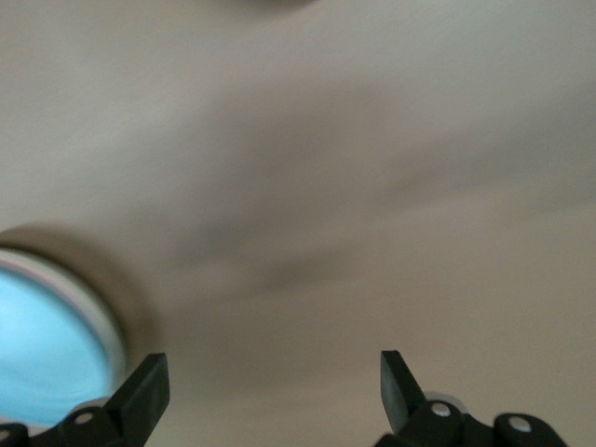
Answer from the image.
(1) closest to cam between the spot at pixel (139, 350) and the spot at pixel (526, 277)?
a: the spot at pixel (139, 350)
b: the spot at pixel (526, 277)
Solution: b
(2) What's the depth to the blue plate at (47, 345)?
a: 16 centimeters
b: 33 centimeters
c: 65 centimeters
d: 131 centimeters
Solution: b
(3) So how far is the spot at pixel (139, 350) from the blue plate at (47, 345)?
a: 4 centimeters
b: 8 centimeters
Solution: b
